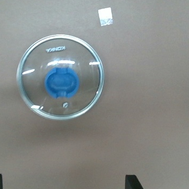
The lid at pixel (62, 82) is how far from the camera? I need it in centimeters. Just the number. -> 40
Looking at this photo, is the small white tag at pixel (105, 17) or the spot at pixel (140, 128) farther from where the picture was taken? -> spot at pixel (140, 128)
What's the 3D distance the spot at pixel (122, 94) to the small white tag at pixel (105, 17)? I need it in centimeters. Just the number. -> 16
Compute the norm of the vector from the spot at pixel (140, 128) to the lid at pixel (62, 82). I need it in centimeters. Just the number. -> 21
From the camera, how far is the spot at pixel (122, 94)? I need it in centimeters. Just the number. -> 45
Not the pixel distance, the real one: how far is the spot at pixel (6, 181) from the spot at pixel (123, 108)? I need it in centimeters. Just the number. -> 31
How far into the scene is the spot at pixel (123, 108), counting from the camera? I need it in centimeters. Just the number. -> 46
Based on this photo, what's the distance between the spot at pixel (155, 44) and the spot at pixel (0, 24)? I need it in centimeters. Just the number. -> 31
